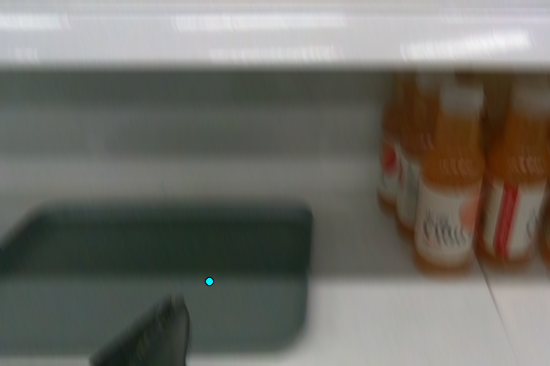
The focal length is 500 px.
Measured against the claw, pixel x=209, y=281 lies left.
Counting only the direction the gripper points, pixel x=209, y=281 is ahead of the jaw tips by 32.0 cm.
